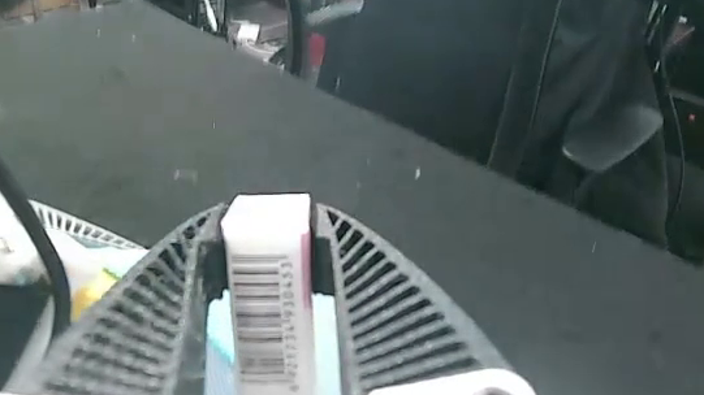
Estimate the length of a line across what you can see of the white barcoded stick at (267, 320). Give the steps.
Real size ~ 1.7 cm
Edge pixels: (231, 321), (312, 319)
Size in the image = sqrt((312 - 231)**2 + (321 - 319)**2) = 81 px
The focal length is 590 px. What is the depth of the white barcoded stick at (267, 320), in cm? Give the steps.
Distance from the camera = focal length * real size / size in the image = 590 * 1.7 / 81 = 12.4 cm
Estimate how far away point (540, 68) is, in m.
0.62
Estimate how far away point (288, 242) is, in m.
0.12
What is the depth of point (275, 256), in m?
0.12
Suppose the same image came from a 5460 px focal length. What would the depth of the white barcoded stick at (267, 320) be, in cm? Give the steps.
Distance from the camera = focal length * real size / size in the image = 5460 * 1.7 / 81 = 114.6 cm
